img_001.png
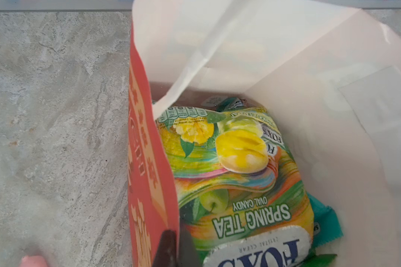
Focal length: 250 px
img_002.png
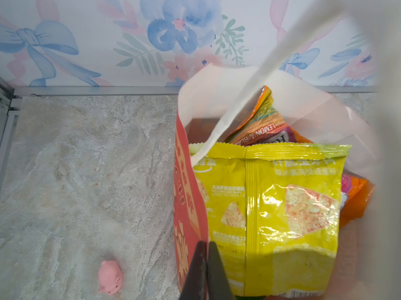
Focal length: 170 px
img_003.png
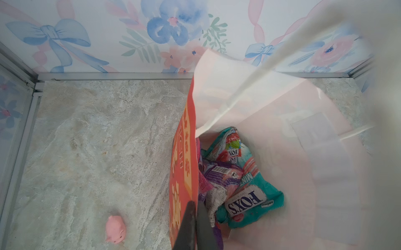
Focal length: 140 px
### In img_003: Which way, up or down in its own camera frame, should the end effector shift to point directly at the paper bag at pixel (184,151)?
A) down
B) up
B)

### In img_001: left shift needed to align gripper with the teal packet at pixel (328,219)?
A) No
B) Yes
A)

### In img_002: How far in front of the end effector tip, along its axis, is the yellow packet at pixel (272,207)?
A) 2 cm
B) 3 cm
B)

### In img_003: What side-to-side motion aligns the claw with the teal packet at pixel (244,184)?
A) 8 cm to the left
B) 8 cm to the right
B)

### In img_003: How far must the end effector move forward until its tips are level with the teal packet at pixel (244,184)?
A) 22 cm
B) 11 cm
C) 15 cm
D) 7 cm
B)

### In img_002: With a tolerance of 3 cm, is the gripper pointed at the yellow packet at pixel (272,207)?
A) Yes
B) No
B)

